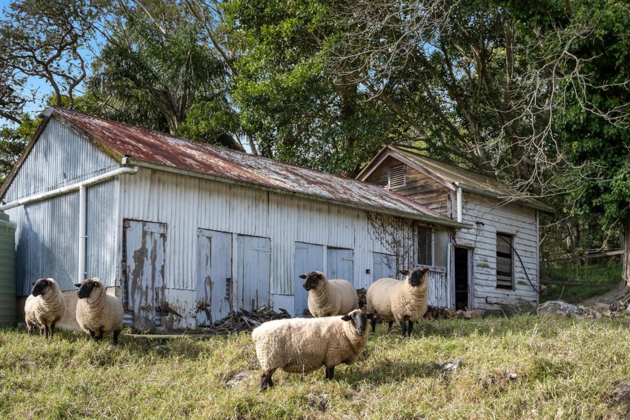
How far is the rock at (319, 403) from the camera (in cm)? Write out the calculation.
Endpoints: (306, 398), (330, 398)
Real size ≈ 30.8 cm
Size in the image = 330 - 306 = 24 px
Focal length ≈ 630 px
Depth = focal length × real size / size in the image = 630 × 30.8 / 24 = 808.5 cm
